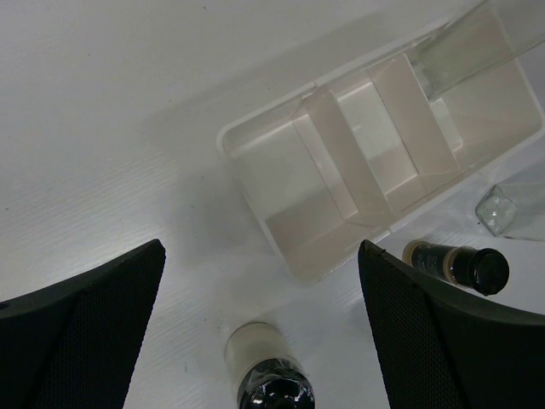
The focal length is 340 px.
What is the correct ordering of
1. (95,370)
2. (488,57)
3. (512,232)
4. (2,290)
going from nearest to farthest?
(95,370) → (2,290) → (488,57) → (512,232)

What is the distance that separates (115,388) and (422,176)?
367mm

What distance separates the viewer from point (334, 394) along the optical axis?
1.208ft

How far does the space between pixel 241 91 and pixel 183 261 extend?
0.18m

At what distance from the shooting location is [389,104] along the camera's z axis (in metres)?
0.37

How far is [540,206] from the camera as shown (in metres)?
0.43

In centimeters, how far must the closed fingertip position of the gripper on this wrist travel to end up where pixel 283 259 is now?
11.2

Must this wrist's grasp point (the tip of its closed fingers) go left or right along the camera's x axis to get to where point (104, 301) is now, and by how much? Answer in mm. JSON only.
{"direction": "left", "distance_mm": 43}

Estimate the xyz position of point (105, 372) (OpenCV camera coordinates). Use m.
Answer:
(-0.049, 0.049, 0.097)

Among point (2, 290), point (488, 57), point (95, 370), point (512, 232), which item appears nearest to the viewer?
point (95, 370)

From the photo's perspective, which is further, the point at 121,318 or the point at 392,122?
the point at 392,122

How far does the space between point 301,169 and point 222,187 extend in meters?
0.09

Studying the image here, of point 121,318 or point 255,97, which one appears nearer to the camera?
point 121,318

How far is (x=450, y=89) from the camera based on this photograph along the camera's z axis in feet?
1.26

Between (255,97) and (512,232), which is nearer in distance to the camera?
(255,97)

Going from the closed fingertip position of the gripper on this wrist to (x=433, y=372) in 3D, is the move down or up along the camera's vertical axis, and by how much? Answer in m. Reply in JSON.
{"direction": "down", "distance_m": 0.022}

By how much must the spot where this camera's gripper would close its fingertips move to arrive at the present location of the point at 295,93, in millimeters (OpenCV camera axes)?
(25, -108, 118)

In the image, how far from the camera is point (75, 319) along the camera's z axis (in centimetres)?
8.3

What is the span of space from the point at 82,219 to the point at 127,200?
0.04 metres

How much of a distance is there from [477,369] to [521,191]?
1.523 ft

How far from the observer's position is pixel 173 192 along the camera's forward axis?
334 millimetres

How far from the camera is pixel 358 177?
33.0cm

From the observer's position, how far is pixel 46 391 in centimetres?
7.4

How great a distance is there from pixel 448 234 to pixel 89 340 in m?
0.41

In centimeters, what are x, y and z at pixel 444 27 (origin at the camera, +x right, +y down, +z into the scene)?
(16.1, -16.9, 31.0)

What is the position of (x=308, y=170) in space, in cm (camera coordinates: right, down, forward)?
(3.9, -4.0, 36.2)

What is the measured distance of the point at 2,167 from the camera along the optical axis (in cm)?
30.2
